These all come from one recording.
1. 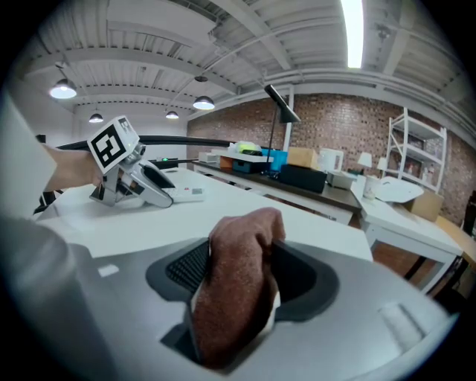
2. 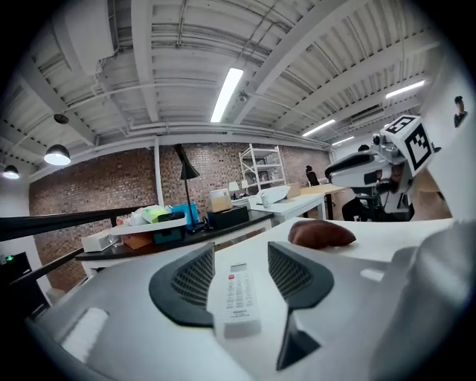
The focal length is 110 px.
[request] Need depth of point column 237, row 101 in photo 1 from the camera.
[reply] It's roughly 121.3 inches from the lens.
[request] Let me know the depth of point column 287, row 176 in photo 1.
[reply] I'd say 18.8 inches.
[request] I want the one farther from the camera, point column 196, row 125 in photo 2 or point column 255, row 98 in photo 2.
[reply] Point column 196, row 125 in photo 2 is deeper.
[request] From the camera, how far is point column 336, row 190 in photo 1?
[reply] 17.8 inches from the camera.
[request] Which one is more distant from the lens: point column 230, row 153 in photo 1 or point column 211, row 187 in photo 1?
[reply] Point column 230, row 153 in photo 1 lies farther out.
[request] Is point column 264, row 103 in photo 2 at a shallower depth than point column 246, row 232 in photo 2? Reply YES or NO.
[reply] NO
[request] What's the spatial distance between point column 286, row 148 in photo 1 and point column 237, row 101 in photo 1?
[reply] About 90.3 inches, straight-line.
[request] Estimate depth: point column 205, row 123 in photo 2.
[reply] 92.0 inches from the camera.
